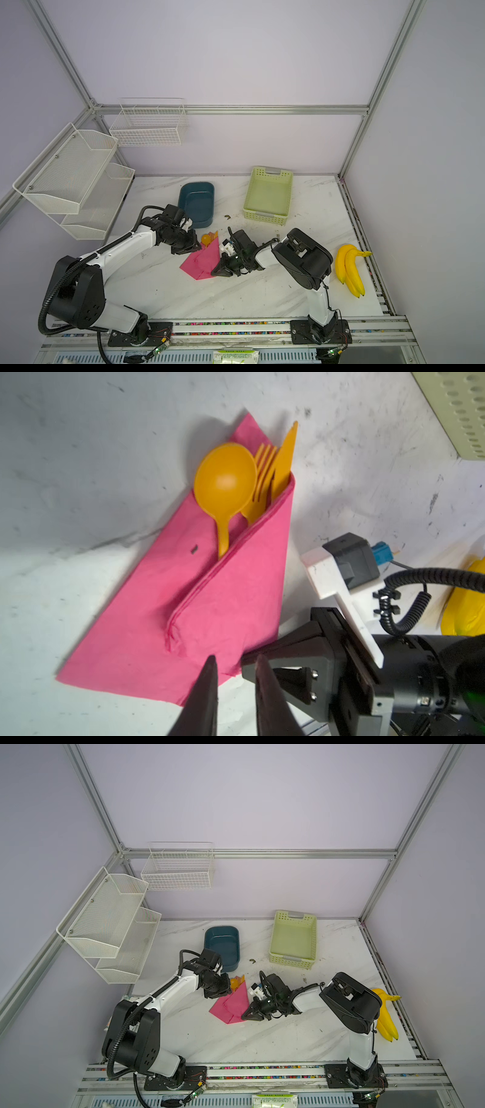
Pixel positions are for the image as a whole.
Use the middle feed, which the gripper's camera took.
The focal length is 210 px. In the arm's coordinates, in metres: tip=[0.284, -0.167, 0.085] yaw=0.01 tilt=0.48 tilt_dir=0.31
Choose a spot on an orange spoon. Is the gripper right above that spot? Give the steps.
Orange spoon: at (224, 479)
Spot straight below the gripper: (196, 597)
Gap right in the image ≈ 0.019 m
Gap up in the image ≈ 0.077 m
Image right, in the arm's axes = (cos(yaw), sin(yaw)) = (cos(0.01), sin(0.01)) = (1.000, 0.010)
Image up, in the arm's axes = (-sin(yaw), cos(yaw)) = (-0.010, 1.000)
Move = gap right · image right + gap up · image up = 0.019 · (1.000, 0.010) + 0.077 · (-0.010, 1.000) = (0.018, 0.077) m
New position = tip + move = (0.284, -0.167) + (0.018, 0.077) = (0.302, -0.090) m
Length of the move = √(0.018² + 0.077²) = 0.079 m
Lined up (within 0.02 m)? 0.079 ≥ 0.02, so no
